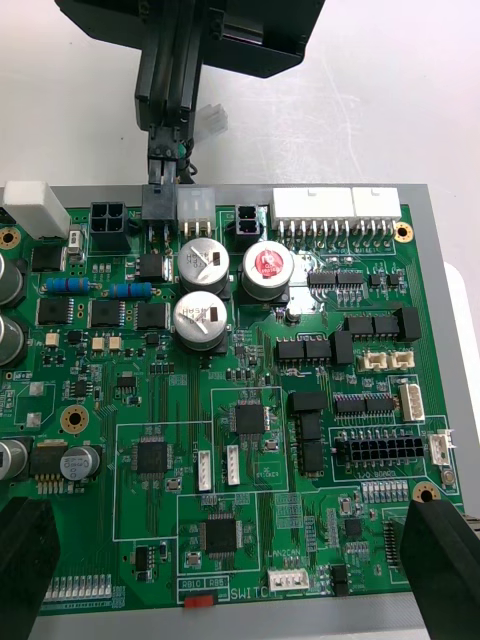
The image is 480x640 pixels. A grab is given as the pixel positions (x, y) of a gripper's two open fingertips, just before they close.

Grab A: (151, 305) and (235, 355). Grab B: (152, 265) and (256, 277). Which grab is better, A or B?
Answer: A

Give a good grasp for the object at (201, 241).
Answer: [[196, 395], [207, 220]]

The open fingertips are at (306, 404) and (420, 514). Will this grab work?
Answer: No

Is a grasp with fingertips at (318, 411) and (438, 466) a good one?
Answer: No

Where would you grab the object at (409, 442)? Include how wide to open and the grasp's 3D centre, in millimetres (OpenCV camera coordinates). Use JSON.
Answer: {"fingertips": [[368, 404], [382, 496]], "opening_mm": 30, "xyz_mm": [48, 43, 132]}

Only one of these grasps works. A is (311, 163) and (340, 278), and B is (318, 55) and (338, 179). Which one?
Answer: A

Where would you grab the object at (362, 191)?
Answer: [[326, 175], [339, 267]]

